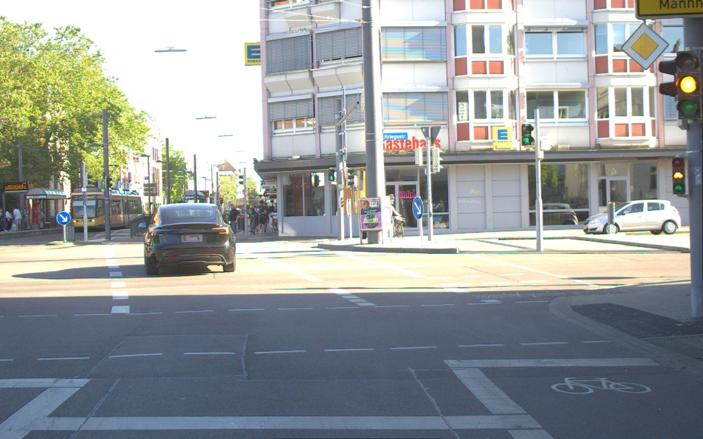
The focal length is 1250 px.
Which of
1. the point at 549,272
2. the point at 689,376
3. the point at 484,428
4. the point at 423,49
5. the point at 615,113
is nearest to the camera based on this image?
the point at 484,428

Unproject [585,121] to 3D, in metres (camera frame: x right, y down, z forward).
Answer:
(11.14, -4.40, 59.20)

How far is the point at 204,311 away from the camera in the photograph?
16892mm

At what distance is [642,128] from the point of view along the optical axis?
5896 centimetres

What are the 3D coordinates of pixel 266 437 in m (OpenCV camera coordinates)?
(-0.51, 1.36, 7.73)

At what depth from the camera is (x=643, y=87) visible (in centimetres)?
5895

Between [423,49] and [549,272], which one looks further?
[423,49]

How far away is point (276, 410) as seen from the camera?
8946mm

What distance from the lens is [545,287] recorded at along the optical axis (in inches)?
818

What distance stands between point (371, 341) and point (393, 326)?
1.52 meters

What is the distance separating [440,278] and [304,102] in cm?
3845

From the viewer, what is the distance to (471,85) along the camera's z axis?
191 ft

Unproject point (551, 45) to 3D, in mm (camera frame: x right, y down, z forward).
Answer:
(10425, -8651, 64505)

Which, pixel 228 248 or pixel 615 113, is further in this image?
pixel 615 113

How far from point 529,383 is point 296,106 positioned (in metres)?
51.4

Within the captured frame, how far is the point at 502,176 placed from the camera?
58.7 meters

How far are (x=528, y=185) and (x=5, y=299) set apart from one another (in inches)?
1638

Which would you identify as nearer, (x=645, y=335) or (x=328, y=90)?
(x=645, y=335)

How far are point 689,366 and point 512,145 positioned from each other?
46.7m

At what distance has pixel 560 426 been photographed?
8335 millimetres

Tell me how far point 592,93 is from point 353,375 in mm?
51506

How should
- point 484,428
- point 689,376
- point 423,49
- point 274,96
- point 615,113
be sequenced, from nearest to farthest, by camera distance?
point 484,428 → point 689,376 → point 423,49 → point 274,96 → point 615,113

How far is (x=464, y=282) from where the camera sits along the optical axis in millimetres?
22057
